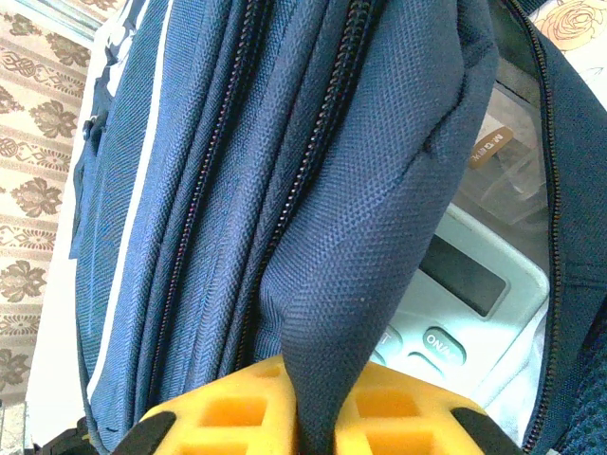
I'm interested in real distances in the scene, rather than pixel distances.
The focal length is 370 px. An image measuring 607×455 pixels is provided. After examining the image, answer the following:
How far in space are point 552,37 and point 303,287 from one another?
19.5cm

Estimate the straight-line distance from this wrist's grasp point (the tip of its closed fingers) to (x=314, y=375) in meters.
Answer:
0.030

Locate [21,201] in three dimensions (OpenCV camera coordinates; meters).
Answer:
(-0.472, -0.043, 0.606)

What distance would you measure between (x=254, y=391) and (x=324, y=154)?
49 millimetres

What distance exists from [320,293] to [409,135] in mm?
32

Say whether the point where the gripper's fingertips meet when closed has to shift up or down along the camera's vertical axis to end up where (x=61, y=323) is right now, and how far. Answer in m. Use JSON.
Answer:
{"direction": "down", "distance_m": 0.099}

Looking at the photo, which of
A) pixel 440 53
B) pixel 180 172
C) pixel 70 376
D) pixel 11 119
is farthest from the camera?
pixel 11 119

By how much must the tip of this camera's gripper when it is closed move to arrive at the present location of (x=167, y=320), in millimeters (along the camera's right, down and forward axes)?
(-39, -10, 6)

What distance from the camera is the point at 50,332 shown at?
20.83 inches

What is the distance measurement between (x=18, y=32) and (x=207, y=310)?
770 mm

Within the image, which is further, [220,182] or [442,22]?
[220,182]

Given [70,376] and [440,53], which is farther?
[70,376]

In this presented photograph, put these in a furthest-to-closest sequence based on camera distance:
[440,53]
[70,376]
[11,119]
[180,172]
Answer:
[11,119], [70,376], [180,172], [440,53]

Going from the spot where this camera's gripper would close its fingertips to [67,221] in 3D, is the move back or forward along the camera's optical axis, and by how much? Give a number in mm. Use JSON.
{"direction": "forward", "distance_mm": 469}

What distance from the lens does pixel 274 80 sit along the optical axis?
0.074m

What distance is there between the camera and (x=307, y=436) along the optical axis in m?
0.066

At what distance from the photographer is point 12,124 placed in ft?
1.969

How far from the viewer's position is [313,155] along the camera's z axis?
0.077m

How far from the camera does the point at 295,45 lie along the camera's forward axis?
7.2 cm

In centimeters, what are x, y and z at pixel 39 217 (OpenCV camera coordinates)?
(-45.5, -1.7, 62.4)

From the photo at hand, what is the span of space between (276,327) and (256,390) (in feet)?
0.055

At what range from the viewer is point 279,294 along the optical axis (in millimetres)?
78

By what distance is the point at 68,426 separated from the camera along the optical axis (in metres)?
0.441

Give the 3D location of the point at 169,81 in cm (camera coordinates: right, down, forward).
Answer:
(-3.4, -3.7, 9.2)

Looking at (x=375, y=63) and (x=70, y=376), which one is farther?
(x=70, y=376)

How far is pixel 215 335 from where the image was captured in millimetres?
87

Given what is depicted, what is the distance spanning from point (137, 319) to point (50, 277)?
58.9 centimetres
